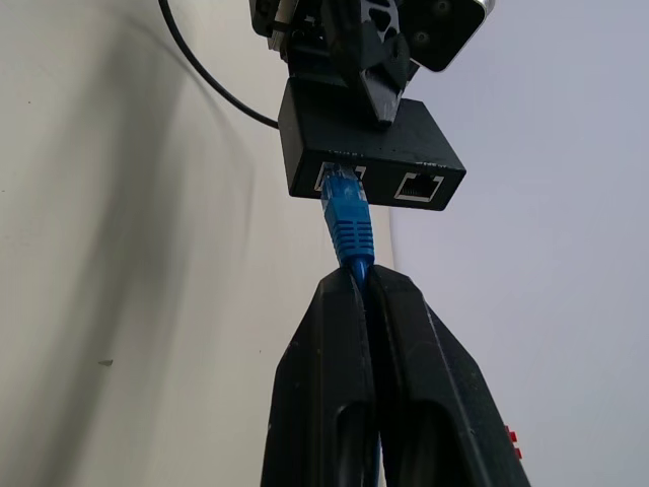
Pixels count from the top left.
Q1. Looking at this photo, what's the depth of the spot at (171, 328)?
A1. 20.8 centimetres

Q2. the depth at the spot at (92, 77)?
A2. 20.5 centimetres

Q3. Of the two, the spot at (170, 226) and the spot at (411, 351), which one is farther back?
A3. the spot at (170, 226)

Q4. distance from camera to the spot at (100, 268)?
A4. 17.8 centimetres

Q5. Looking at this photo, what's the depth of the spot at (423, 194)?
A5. 13.6 centimetres

